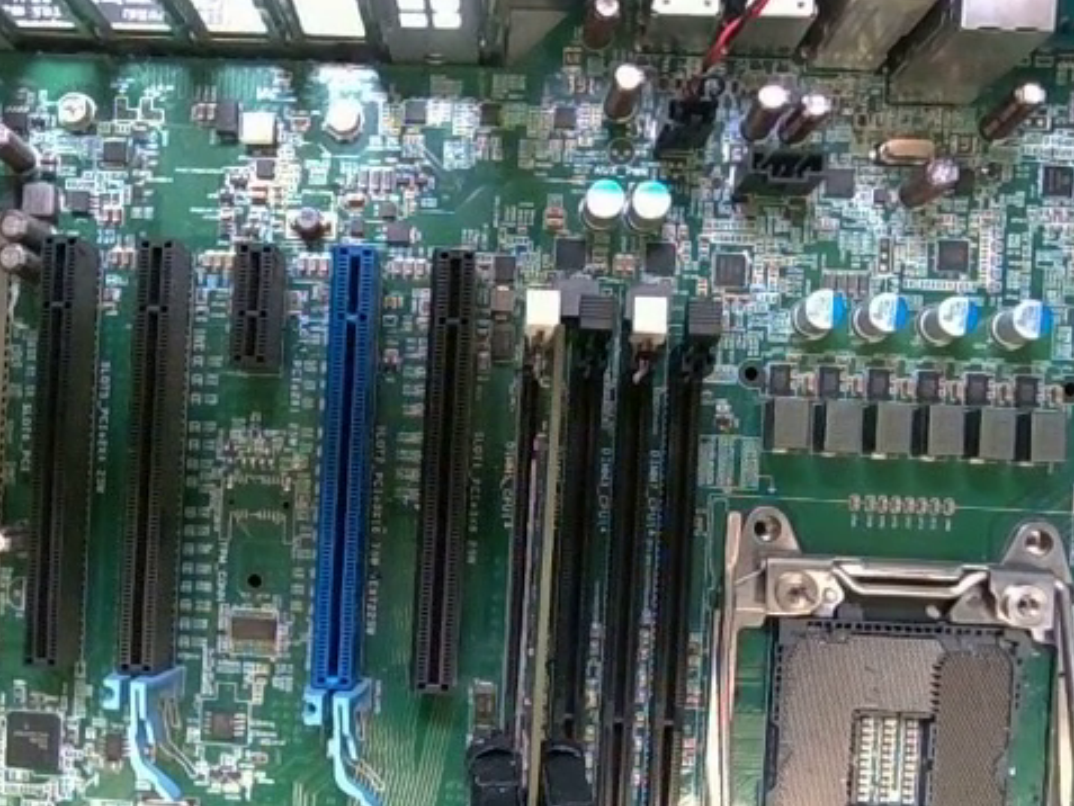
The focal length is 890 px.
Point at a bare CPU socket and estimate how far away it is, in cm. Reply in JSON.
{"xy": [908, 726], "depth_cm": 18.2}
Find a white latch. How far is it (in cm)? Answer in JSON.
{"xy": [539, 309], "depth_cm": 16.9}
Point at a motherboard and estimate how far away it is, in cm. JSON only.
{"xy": [253, 534], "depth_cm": 19.0}
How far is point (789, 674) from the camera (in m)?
0.183
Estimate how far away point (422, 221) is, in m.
0.188
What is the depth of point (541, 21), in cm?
18.6
